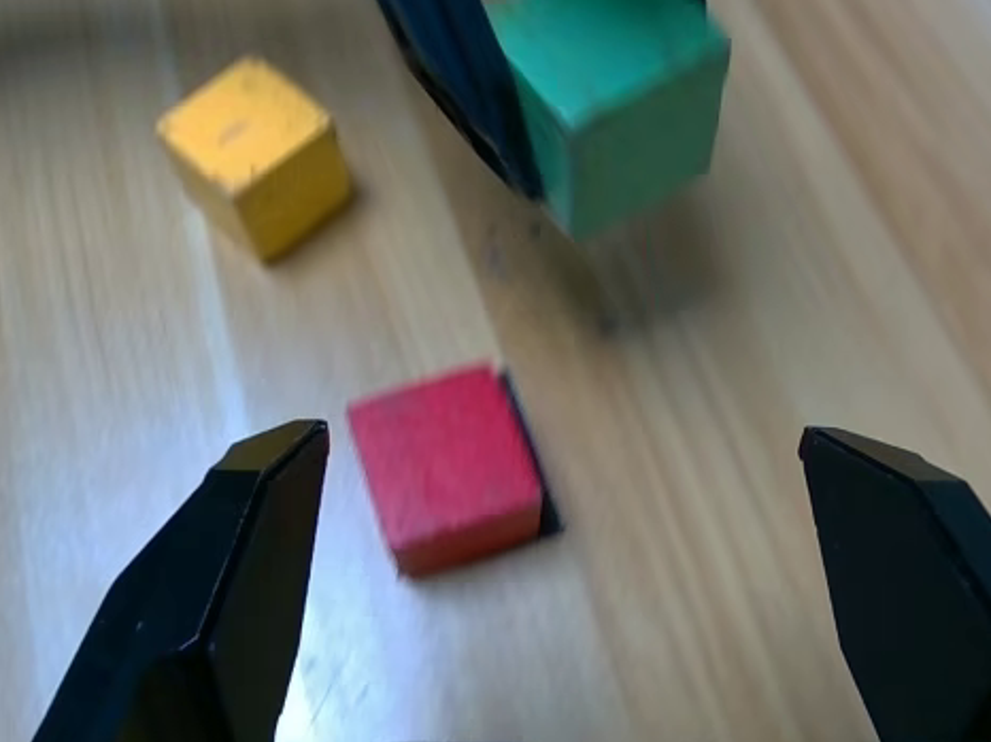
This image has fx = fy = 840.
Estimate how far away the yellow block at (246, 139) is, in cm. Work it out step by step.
Actual size ≈ 5.5 cm
Edges: (204, 86), (314, 224)
Apparent size = sqrt((314 - 204)^2 + (224 - 86)^2) = 176 px
Distance from the camera = focal length * actual size / apparent size = 840 * 5.5 / 176 = 26.2 cm
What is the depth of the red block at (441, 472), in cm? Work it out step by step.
Actual size ≈ 4.1 cm
Edges: (373, 493), (527, 446)
Apparent size = sqrt((527 - 373)^2 + (493 - 446)^2) = 161 px
Distance from the camera = focal length * actual size / apparent size = 840 * 4.1 / 161 = 21.4 cm
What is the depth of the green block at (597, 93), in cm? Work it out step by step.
Actual size ≈ 4.6 cm
Edges: (528, 125), (724, 36)
Apparent size = sqrt((724 - 528)^2 + (125 - 36)^2) = 215 px
Distance from the camera = focal length * actual size / apparent size = 840 * 4.6 / 215 = 18.0 cm
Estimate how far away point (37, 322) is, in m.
0.28
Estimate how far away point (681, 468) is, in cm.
25.5
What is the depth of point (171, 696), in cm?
7.9
